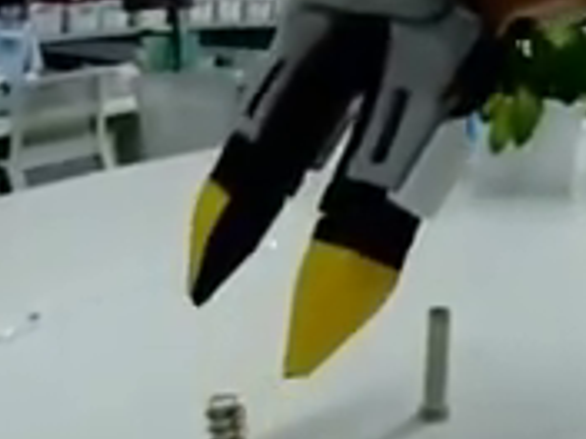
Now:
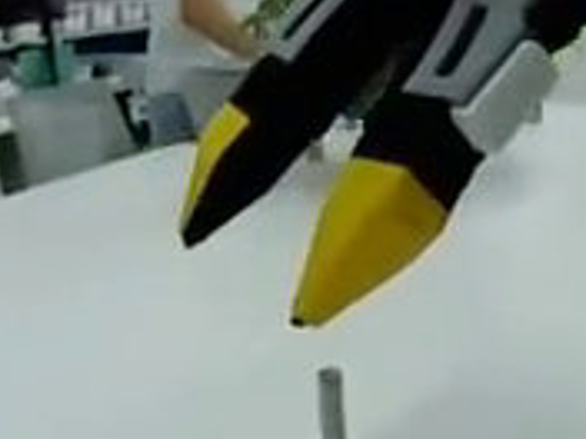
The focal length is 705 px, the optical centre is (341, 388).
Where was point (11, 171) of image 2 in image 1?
[130, 146]
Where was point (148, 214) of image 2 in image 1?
hidden
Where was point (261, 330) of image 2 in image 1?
hidden
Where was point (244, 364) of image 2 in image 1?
hidden
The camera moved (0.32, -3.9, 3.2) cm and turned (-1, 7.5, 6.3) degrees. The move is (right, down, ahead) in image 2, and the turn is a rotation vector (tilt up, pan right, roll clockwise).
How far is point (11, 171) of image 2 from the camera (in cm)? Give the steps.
Same point in image 1: (130, 146)
Lens distortion: too large to triangulate
Depth by eye ≈ 286.5 cm
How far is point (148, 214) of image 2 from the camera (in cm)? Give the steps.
Same point in image 1: hidden, so can't triangulate
Depth by eye ≈ 85.5 cm
